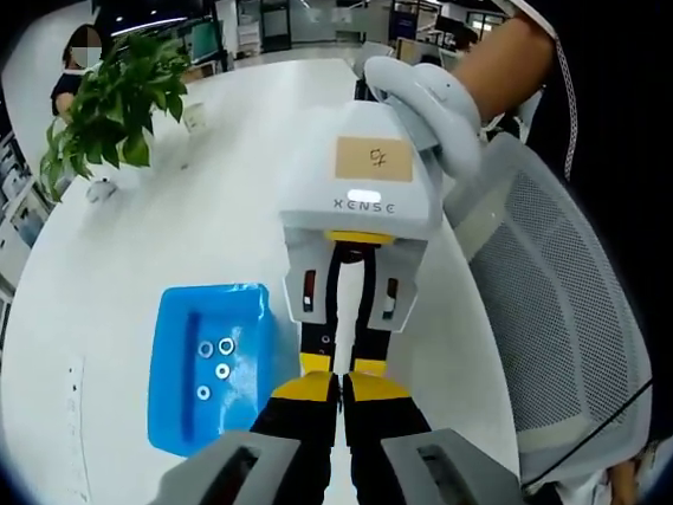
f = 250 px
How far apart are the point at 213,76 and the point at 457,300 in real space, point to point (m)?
about 1.733 metres
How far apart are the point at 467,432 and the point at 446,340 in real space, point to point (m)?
about 0.110 metres
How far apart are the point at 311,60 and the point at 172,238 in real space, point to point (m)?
about 1.408 metres
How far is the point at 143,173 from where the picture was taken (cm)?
about 46.2 centimetres
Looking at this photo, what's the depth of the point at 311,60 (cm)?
about 117.0 centimetres
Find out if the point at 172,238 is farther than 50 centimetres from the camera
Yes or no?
no
